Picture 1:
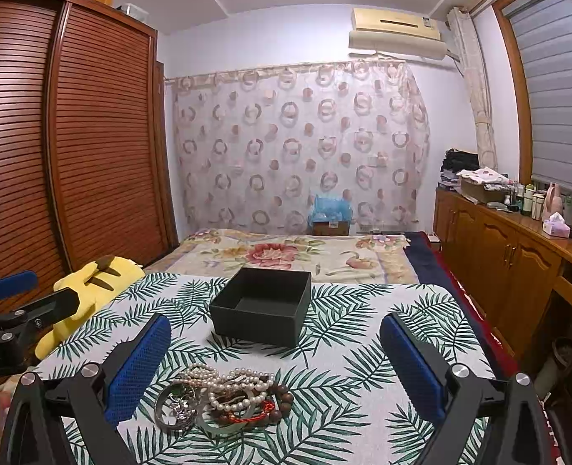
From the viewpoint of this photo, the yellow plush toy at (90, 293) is 59 centimetres away.
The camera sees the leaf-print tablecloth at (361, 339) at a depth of 34 centimetres.
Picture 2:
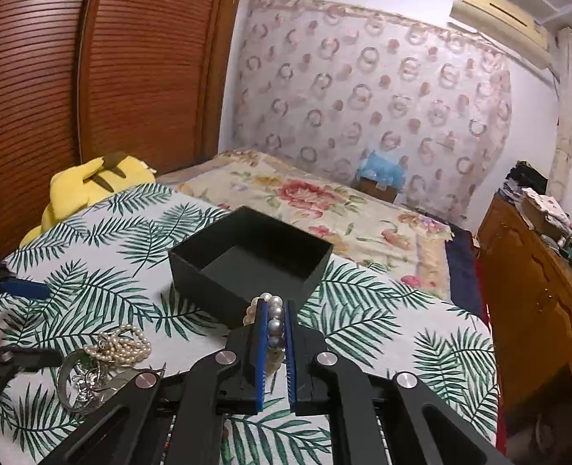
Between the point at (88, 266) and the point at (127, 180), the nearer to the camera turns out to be the point at (88, 266).
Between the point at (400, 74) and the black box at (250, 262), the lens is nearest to the black box at (250, 262).
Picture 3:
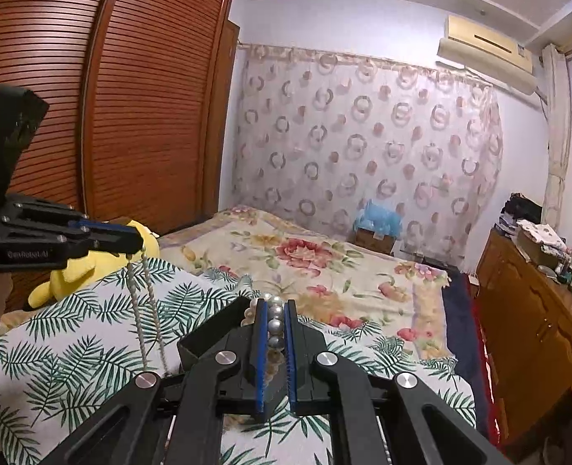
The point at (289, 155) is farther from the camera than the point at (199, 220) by 71 centimetres.
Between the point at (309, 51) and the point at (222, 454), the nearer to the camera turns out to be the point at (222, 454).
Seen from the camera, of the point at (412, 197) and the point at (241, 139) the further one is the point at (241, 139).
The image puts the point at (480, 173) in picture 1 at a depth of 142 centimetres.
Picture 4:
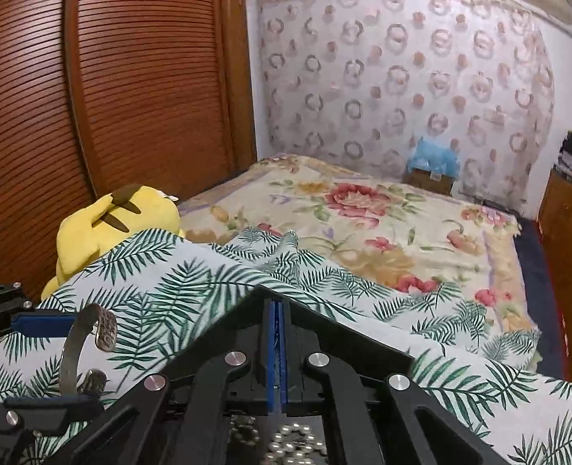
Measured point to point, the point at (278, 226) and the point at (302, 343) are 79 centimetres apart.
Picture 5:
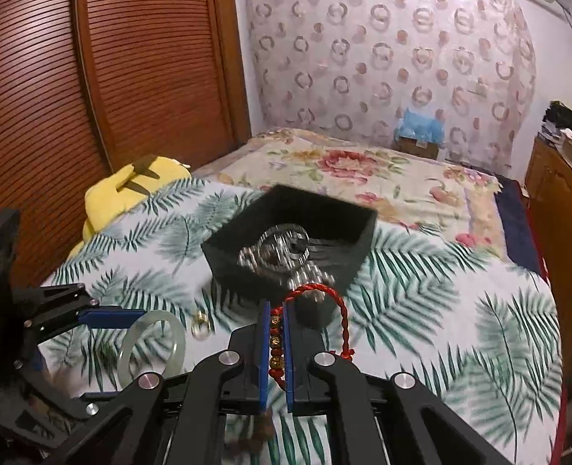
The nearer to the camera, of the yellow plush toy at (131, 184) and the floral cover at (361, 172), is the yellow plush toy.
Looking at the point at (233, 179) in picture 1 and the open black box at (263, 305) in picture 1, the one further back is the point at (233, 179) in picture 1.
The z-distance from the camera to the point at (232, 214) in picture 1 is 238 centimetres.
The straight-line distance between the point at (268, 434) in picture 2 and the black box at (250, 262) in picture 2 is 21 centimetres.
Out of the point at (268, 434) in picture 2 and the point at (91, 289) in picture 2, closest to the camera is the point at (268, 434) in picture 2.
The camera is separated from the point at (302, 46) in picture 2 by 169 centimetres.
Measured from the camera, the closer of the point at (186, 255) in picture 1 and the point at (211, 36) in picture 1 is the point at (186, 255) in picture 1.
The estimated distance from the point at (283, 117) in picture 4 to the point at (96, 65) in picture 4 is 167 centimetres.
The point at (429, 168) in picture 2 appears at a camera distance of 177 centimetres.
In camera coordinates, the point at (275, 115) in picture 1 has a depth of 207 centimetres.
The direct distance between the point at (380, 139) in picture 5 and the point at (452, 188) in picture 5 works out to 110 centimetres.
